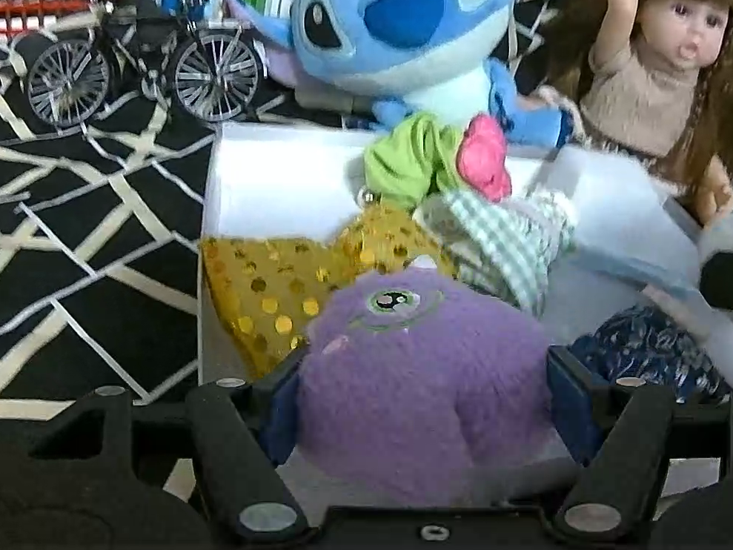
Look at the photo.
> What's the length of the vector from the purple plush seen at x=422, y=376 to the green checked cloth seen at x=505, y=246? (Unit: centimeters) Digits only.
13.3
> Checking: how far is the green checked cloth from my camera right now? (Unit: centimeters) Digits only.
24.7
> What is the distance between the camera and the purple plush? (Unit: centimeters) Digits only.
12.1
> Test: the purple plush width greater than 10 cm?
Nope.
